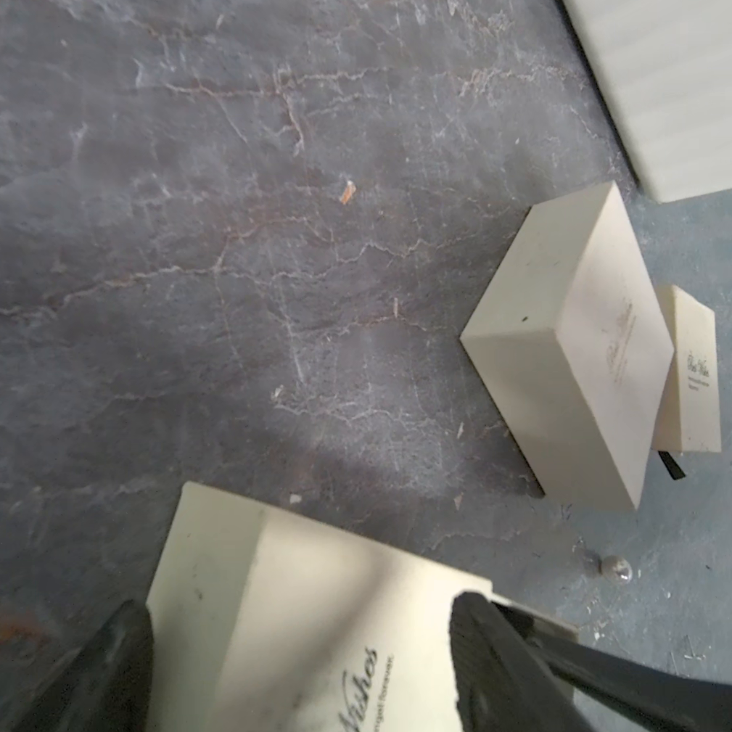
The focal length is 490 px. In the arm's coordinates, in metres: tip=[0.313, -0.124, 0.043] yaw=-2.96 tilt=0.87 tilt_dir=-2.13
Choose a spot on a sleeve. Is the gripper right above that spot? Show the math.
Sleeve: at (276, 556)
Spot straight below the gripper: (299, 627)
Gap right in the image ≈ -0.009 m
Gap up in the image ≈ 0.015 m
Image right, in the arm's axes = (cos(yaw), sin(yaw)) = (cos(-2.96), sin(-2.96)) = (-0.984, -0.181)
Image up, in the arm's axes = (-sin(yaw), cos(yaw)) = (0.181, -0.984)
Move = gap right · image right + gap up · image up = -0.009 · (-0.984, -0.181) + 0.015 · (0.181, -0.984) = (0.012, -0.013) m
New position = tip + move = (0.313, -0.124) + (0.012, -0.013) = (0.325, -0.137) m
Distance to move = √(0.012² + (-0.013)²) = 0.018 m
Lined up (within 0.02 m)? 0.018 < 0.02, so yes
